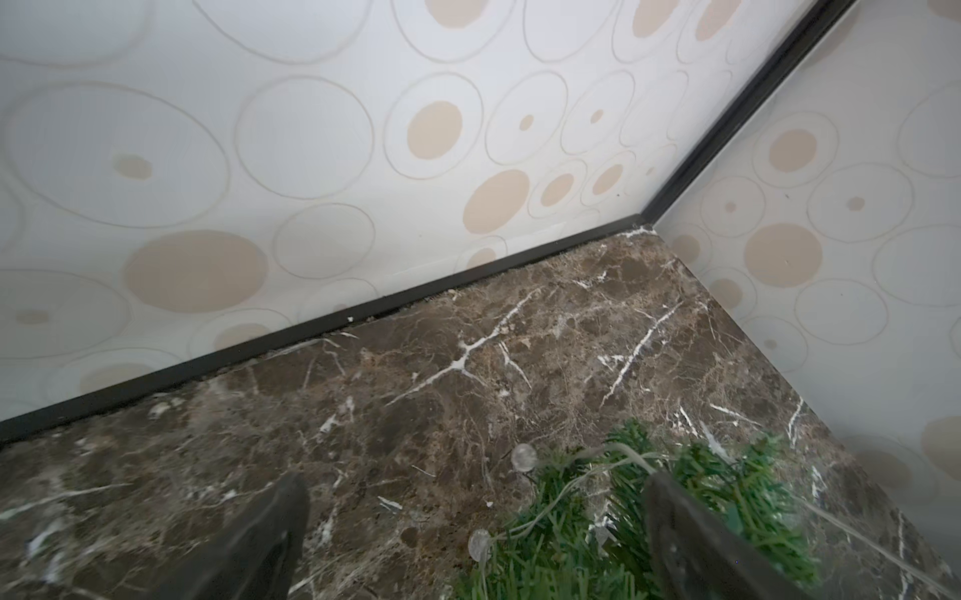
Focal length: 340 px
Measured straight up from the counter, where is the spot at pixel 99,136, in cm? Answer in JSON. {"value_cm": 22.9}
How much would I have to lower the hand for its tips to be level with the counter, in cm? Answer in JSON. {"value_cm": 29.4}
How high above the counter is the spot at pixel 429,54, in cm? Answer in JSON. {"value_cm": 27.2}
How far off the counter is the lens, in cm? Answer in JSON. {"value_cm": 39.8}
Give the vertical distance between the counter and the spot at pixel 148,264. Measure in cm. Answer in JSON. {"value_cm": 12.1}
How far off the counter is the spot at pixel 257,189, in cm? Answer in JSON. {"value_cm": 17.5}
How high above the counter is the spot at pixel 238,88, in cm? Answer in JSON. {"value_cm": 25.3}
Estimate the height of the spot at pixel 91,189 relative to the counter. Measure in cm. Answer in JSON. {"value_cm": 19.6}
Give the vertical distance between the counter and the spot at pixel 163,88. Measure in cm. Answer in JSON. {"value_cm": 25.4}
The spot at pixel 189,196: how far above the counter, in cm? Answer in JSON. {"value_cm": 17.8}
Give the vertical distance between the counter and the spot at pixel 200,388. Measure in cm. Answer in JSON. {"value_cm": 0.0}
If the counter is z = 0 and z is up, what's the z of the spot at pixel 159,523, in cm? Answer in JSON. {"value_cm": 0.0}
